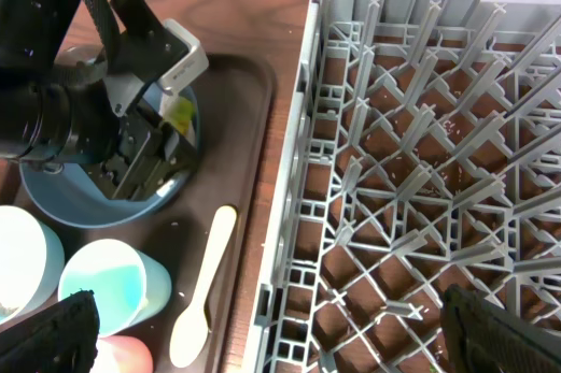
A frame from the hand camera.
The camera is separated from the brown tray at (234, 87) by 41.8 centimetres.
Laterally, the brown tray at (234, 87) lies away from the gripper tips by 3.7 centimetres to the left.
For the arm to point straight at the brown tray at (234, 87), its up/down shift in the gripper's own frame is 1.1 centimetres up.
